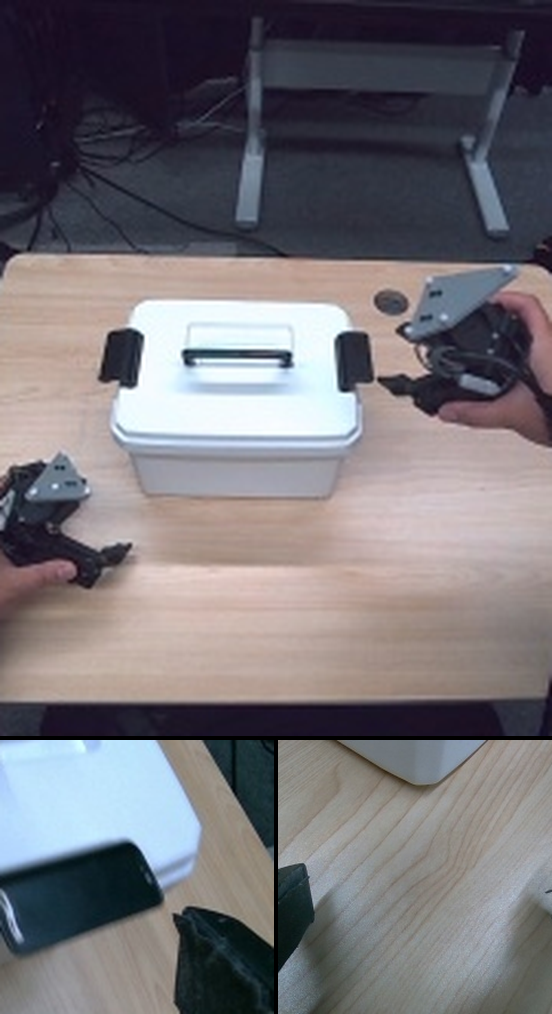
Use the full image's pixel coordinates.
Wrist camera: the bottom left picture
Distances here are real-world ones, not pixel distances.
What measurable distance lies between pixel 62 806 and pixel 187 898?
0.236 meters

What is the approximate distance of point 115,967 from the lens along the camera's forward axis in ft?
1.140

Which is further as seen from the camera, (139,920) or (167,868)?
(139,920)

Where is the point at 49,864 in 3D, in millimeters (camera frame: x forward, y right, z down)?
(157, -29, -4)

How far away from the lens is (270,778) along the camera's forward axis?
1640 mm

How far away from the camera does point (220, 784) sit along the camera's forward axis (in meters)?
0.489

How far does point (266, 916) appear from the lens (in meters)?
0.451

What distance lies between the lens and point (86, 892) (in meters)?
0.158

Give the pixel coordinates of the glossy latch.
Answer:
(75, 896)

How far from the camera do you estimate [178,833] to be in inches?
8.62

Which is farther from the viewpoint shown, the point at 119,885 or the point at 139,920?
the point at 139,920

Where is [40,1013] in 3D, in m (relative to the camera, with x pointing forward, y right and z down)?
(0.301, -0.062, 0.089)

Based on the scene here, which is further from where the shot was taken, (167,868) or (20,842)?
(167,868)

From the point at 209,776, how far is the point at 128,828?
0.301 m

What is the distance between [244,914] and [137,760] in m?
0.246

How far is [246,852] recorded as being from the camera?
0.469 metres

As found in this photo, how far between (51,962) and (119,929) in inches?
2.53

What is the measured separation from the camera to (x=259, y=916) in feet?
1.465
